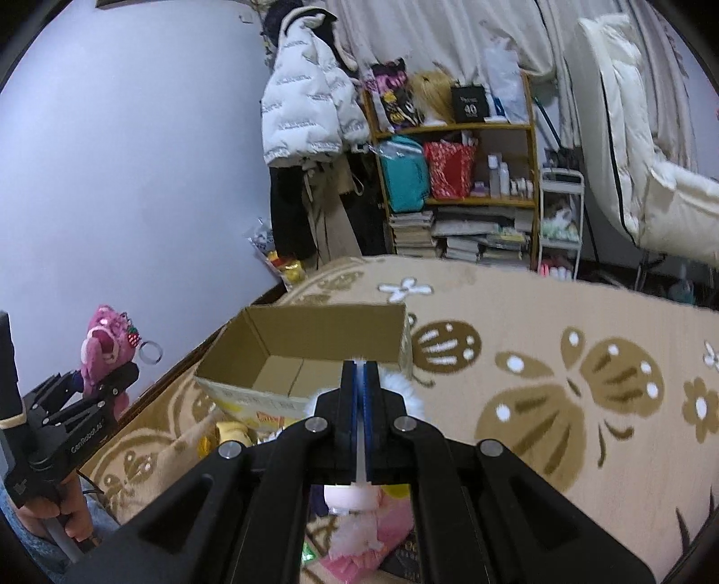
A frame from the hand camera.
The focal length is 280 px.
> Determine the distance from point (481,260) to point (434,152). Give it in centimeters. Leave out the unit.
53.0
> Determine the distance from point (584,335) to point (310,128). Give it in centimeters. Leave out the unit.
99.7
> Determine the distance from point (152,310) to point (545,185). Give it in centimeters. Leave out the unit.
168.3
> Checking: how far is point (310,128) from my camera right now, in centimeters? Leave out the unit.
84.6
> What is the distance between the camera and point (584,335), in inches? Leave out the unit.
13.4
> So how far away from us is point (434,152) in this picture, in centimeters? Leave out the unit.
100.9
